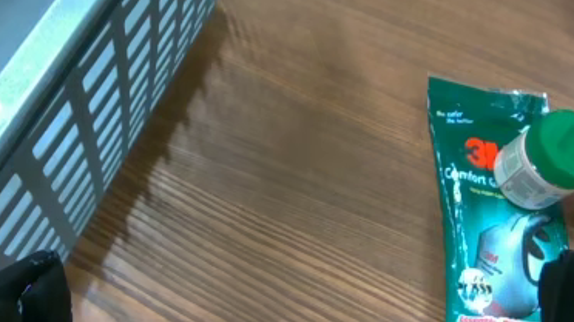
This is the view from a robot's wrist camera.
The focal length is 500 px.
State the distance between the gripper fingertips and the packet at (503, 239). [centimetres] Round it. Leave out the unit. 40
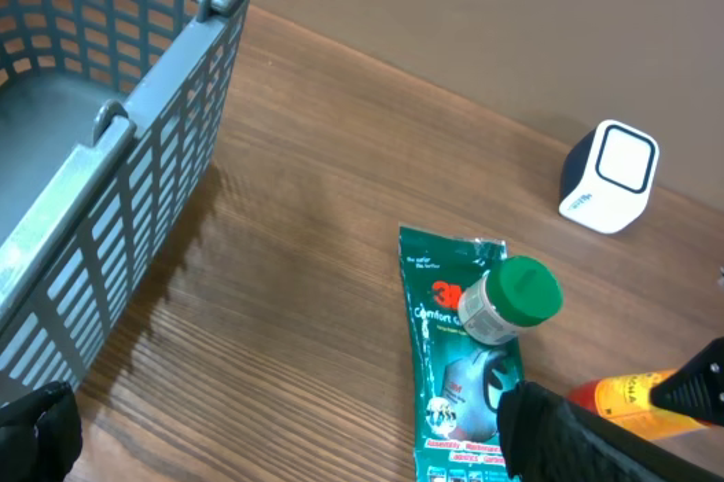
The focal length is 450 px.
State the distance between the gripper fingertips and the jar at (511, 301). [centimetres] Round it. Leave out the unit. 37
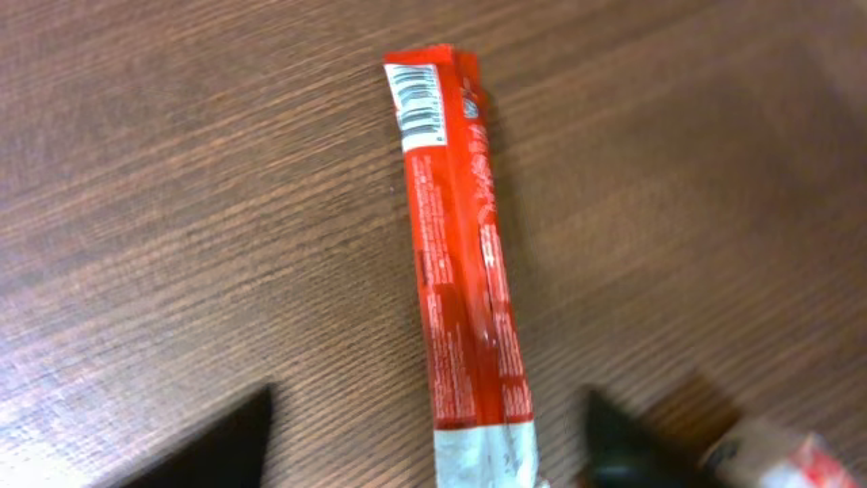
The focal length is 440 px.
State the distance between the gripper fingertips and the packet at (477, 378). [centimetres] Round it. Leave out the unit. 3
